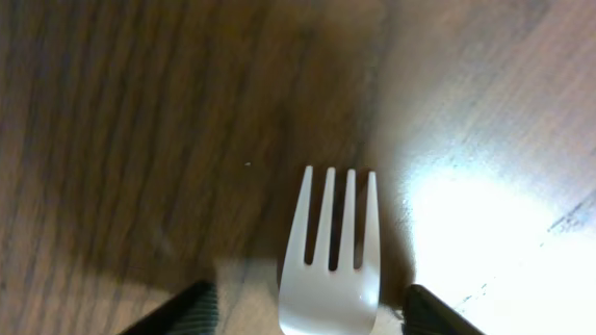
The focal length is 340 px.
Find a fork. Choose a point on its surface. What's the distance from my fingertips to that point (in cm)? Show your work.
Where the fingertips would meet: pixel (307, 309), depth ≈ 9.5 cm
Fork: pixel (328, 298), depth ≈ 9.3 cm
Forward = object depth - fingertip depth = 9.3 - 9.5 = -0.2 cm
Right of the fingertips ≈ 0.6 cm
Down from the fingertips ≈ -0.4 cm
Distance = √(forward² + right² + down²) = √((-0.2)² + 0.6² + (-0.4)²) = 0.7 cm
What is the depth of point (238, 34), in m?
0.071
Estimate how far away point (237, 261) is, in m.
0.093
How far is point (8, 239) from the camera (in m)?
0.091
